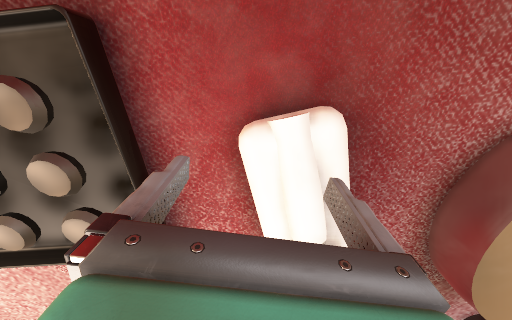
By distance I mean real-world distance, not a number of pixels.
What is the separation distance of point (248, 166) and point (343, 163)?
0.364 ft

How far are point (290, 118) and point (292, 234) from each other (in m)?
0.154

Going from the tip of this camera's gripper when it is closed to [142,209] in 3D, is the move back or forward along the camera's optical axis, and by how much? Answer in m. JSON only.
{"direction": "back", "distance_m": 0.067}

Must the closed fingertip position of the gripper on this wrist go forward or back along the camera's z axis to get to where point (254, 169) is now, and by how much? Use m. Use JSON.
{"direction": "forward", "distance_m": 0.077}

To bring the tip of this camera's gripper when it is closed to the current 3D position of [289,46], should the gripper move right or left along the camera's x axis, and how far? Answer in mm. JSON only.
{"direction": "right", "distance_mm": 36}

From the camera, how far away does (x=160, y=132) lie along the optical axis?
0.927 feet

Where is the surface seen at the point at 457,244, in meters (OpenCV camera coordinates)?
(0.295, 0.124, 0.299)

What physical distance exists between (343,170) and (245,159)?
4.58 inches

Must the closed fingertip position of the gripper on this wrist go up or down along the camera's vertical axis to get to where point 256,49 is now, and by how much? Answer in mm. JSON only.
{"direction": "up", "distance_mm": 143}

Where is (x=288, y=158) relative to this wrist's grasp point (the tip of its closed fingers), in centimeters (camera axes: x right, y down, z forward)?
(3.3, -1.6, 5.7)

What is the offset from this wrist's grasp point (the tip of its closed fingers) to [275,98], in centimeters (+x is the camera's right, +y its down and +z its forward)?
(2.2, -9.3, 9.8)

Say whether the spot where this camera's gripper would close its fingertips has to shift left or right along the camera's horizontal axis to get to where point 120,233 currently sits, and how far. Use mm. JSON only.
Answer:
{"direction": "left", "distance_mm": 47}

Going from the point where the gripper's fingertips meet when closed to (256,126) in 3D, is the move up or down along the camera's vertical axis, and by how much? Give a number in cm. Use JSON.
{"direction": "up", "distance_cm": 5.2}

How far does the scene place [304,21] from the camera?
22.7 cm

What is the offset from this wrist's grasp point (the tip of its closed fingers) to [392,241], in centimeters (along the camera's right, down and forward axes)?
(6.7, 2.7, -6.0)

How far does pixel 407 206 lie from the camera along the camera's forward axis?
0.331 metres

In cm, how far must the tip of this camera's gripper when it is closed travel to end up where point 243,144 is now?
7.9

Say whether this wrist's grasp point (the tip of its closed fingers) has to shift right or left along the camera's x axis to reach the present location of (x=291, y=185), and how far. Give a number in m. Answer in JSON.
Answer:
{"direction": "right", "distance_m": 0.037}

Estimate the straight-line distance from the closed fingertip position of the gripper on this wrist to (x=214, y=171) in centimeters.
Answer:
15.7

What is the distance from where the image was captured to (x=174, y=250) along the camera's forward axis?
6.5 cm
